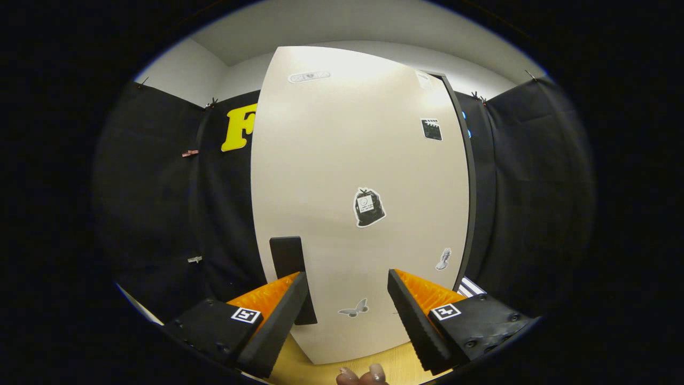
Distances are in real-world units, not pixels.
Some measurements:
**Question:** How far does point column 429, row 292 sit from point column 404, row 286?
**Answer:** They're about 2.2 cm apart.

**Question:** What's the distance from my viewpoint to point column 404, row 286?
**Answer:** Close to 11.5 cm.

**Question:** Depth to point column 443, row 245, please.
**Answer:** It's 26.9 cm away.

**Question:** Guess how far point column 463, row 288 is from the lens.
**Answer:** The camera is 43.2 cm from point column 463, row 288.

